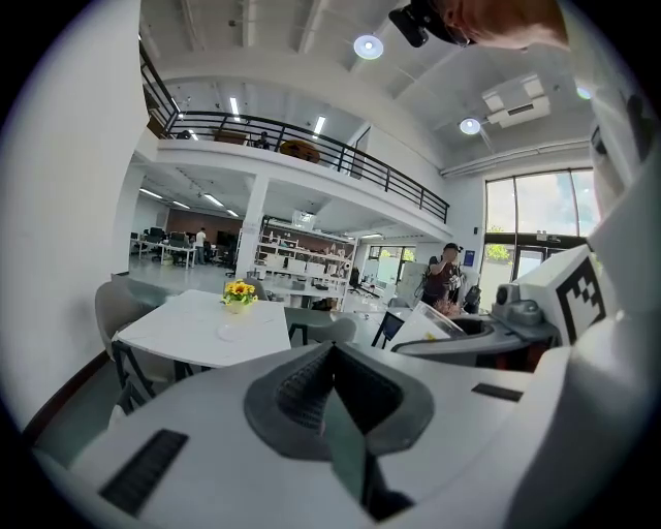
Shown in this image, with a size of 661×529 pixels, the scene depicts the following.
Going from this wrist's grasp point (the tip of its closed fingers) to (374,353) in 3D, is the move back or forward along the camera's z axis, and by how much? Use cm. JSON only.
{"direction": "back", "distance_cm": 2.3}

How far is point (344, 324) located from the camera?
41.39 inches

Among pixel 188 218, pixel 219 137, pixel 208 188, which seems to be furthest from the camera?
pixel 188 218

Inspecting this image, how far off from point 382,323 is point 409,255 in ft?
15.905

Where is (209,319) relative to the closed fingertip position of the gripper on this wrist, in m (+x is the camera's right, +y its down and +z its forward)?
(-0.602, 0.212, 0.511)

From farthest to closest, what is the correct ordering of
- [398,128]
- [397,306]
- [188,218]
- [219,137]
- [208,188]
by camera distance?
[188,218], [208,188], [398,128], [219,137], [397,306]

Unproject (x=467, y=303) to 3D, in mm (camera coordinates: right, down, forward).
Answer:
(3415, 963, 3152)

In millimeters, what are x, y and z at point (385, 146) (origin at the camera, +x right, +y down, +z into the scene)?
(1495, -3296, 3585)

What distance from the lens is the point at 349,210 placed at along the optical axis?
13.589ft

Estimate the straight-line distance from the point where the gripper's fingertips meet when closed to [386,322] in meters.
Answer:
1.808

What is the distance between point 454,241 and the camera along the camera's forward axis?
13.565ft

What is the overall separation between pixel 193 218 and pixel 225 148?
515.6cm

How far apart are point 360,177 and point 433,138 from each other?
330.7 centimetres

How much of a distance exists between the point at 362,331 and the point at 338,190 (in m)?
2.740

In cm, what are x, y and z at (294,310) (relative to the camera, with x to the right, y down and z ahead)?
(-75.6, 93.5, 309.3)

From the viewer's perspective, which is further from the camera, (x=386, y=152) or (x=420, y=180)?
(x=420, y=180)

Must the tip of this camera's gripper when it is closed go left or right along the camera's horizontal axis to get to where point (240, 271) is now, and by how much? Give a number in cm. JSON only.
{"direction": "left", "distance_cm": 158.2}

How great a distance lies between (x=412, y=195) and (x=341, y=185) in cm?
231.9

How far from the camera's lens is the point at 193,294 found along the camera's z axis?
0.814m

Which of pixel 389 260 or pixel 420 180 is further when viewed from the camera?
pixel 389 260

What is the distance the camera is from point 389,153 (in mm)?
3637

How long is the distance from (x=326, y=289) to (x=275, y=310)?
273.4cm

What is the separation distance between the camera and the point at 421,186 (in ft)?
12.659

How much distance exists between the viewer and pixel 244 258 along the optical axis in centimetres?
248.1

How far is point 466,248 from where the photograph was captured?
12.404 ft

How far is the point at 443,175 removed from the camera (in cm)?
431.5

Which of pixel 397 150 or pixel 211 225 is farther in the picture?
pixel 211 225
